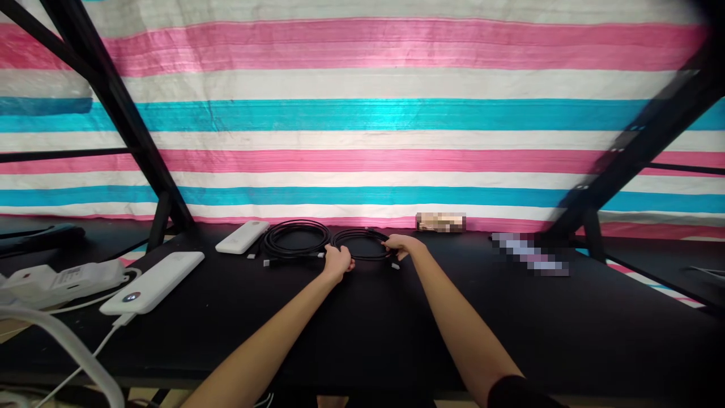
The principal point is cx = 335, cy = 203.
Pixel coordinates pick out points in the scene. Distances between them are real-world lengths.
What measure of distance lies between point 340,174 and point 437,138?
0.817ft

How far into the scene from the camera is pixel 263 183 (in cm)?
47.4

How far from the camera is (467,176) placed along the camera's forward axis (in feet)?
1.531

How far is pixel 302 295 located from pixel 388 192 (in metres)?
0.381

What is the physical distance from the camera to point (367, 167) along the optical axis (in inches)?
17.91

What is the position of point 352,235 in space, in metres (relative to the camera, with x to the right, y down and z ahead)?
(0.048, 0.121, 0.511)

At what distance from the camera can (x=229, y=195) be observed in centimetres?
50.1

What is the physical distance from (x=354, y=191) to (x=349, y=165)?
0.320 feet

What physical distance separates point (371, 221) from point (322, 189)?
19.9 cm

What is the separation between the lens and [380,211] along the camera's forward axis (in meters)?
0.535

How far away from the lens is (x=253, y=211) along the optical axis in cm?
54.9

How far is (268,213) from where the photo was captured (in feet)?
1.824

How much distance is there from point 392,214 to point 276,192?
1.155ft

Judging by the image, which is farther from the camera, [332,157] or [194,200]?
[194,200]

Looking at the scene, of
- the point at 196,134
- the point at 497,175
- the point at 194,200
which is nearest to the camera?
the point at 196,134

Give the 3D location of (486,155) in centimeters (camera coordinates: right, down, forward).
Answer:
(37.3, -15.6, 43.8)

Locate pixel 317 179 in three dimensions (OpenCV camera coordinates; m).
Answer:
(-0.049, -0.085, 0.470)

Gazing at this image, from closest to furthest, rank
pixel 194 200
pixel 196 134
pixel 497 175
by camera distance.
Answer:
pixel 196 134 → pixel 497 175 → pixel 194 200

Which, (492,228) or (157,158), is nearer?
(157,158)

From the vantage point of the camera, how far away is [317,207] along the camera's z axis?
1.805 ft

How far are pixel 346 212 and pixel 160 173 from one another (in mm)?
498

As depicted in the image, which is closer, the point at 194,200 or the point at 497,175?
the point at 497,175

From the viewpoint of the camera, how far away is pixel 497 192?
496mm
